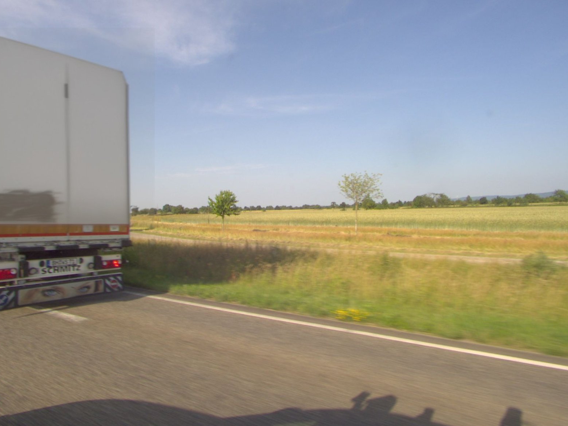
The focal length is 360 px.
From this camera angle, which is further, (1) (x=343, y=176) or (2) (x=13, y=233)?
(1) (x=343, y=176)

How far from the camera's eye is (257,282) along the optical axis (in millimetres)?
8789

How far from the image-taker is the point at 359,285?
856cm

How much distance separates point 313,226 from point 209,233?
16471mm

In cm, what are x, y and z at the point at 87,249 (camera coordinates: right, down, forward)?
(-389, 70, 682)

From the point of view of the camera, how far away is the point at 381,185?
2417 centimetres

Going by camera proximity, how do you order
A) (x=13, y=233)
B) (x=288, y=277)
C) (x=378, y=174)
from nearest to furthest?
(x=13, y=233), (x=288, y=277), (x=378, y=174)

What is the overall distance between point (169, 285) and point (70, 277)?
198 centimetres

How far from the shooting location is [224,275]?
9.51 m

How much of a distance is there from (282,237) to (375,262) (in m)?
17.4

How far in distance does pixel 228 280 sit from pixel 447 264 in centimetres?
611

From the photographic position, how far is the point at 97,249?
21.8ft

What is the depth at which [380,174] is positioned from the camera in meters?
23.8

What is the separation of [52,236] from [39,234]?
0.65 feet

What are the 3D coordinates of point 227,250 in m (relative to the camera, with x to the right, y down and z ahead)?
(-2.23, 1.41, 13.77)

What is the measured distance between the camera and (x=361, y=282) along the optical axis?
9022mm

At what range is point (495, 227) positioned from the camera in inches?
1388

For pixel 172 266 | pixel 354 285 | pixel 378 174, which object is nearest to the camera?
pixel 354 285

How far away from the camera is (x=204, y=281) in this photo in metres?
9.05

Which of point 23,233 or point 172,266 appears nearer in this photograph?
point 23,233

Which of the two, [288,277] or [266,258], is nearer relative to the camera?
[288,277]

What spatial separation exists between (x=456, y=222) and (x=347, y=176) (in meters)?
19.4

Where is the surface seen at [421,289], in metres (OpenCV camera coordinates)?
(2.88, 1.55, 7.72)
